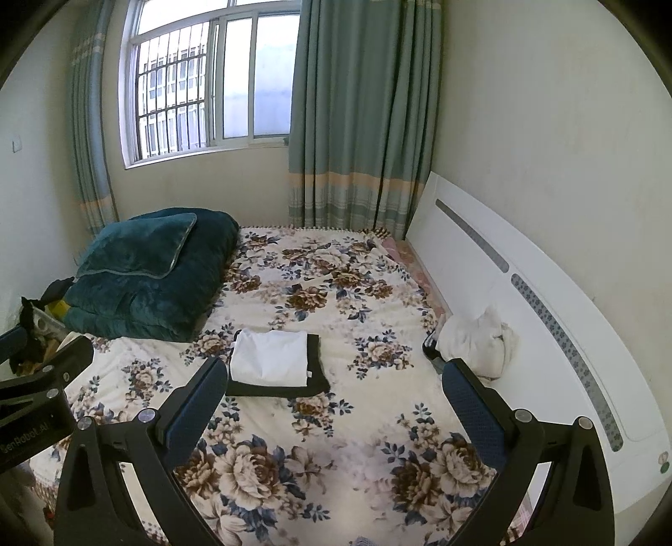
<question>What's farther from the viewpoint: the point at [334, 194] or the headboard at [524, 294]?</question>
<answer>The point at [334, 194], it's more distant.</answer>
